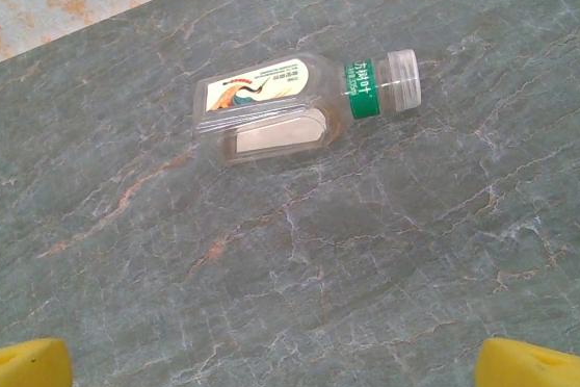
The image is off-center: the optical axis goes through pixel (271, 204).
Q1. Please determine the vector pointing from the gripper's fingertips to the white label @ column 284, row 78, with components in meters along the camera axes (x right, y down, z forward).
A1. (0.009, -0.123, 0.190)

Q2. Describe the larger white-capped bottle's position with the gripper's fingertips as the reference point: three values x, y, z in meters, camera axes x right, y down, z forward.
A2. (0.012, -0.103, 0.184)

